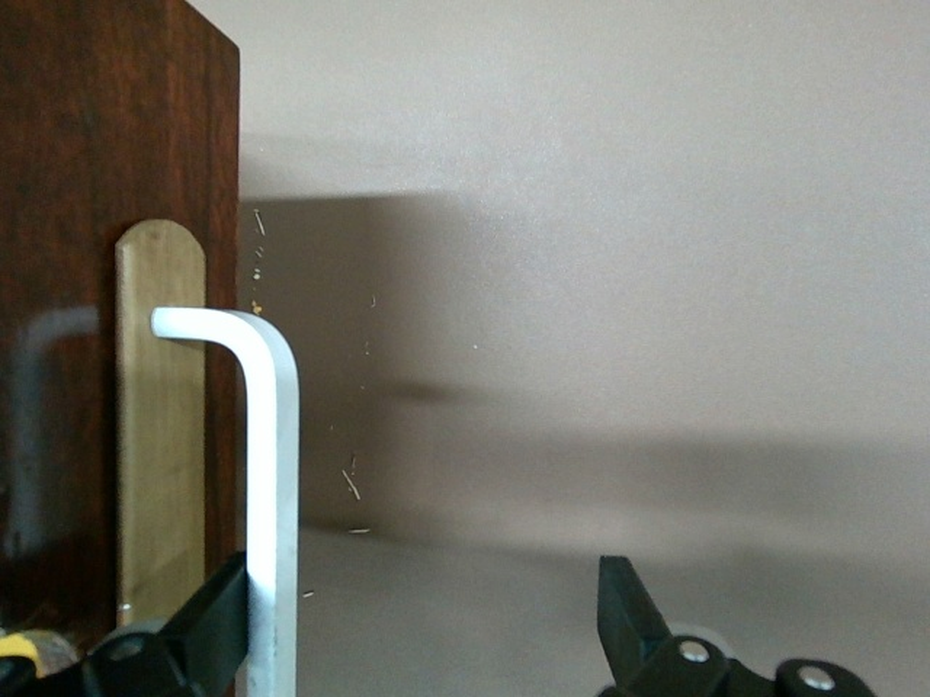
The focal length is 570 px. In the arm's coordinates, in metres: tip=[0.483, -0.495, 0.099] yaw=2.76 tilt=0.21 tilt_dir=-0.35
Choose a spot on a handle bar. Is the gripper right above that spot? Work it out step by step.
Handle bar: pixel (271, 494)
Going straight down, the gripper lands at: (494, 465)
Error right in the picture ≈ -0.030 m
Error up in the picture ≈ 0.033 m, ignoring height (the point only appears below the landing spot because of the viewpoint)
Picture right, in the arm's axes = (cos(yaw), sin(yaw)) = (cos(2.76), sin(2.76)) = (-0.928, 0.372)
Picture up, in the arm's axes = (-sin(yaw), cos(yaw)) = (-0.372, -0.928)
Move = error right × picture right + error up × picture up = -0.030 × (-0.928, 0.372) + 0.033 × (-0.372, -0.928) = (0.016, -0.042) m
Goal = tip + move = (0.483, -0.495) + (0.016, -0.042) = (0.499, -0.537) m
Length of the move = √(0.016² + (-0.042)²) = 0.045 m
Lined up (within 0.02 m)? 0.045 ≥ 0.02, so no
